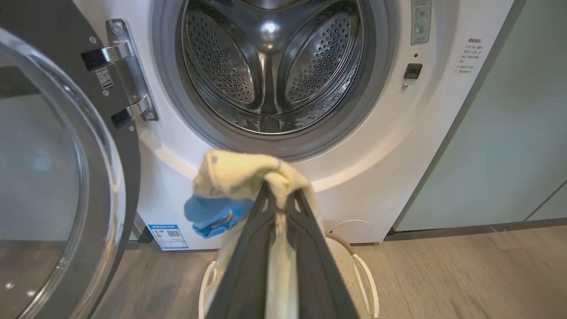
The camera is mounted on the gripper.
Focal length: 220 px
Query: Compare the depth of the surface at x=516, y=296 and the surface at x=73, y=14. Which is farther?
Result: The surface at x=516, y=296 is further away.
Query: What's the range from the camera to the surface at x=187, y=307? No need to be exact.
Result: Roughly 48 cm.
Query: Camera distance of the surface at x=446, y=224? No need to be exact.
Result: That's 55 cm.
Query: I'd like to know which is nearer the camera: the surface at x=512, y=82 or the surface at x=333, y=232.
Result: That's the surface at x=512, y=82.
